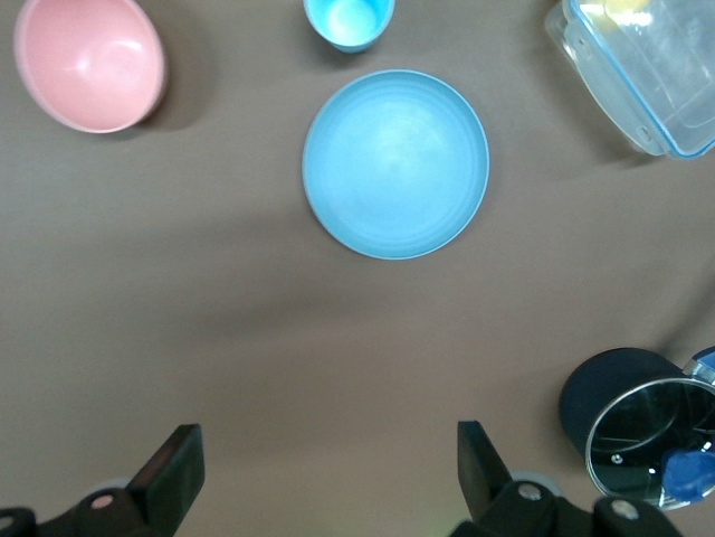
fingers to the small blue cup at column 351, row 25 how far
[millimeters] 427 mm
fingers to the blue plate at column 396, row 156 how far
[millimeters] 375 mm
